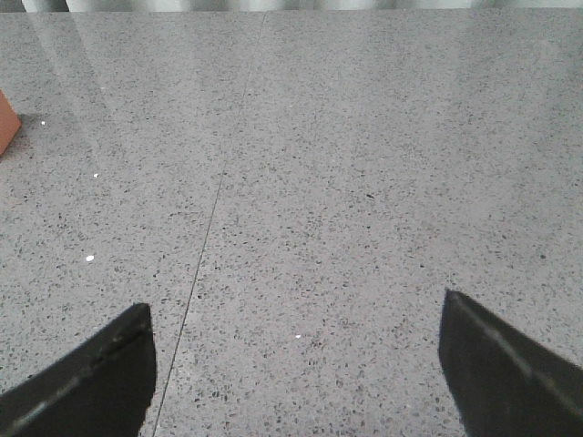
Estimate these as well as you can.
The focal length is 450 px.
[request] What is the depth value of the point at x=486, y=328? Tell me briefly.
[reply] Maybe 92 mm.
[request] Is the point at x=449, y=190 out past 100 mm from the camera? (Y/N)
[reply] Y.
[request] Say which is nearer to the lens: the point at x=183, y=242 or the point at x=158, y=38. Tell me briefly.
[reply] The nearer one is the point at x=183, y=242.
[request] distance camera the point at x=101, y=295
Tell me briefly.
[reply] About 299 mm from the camera.
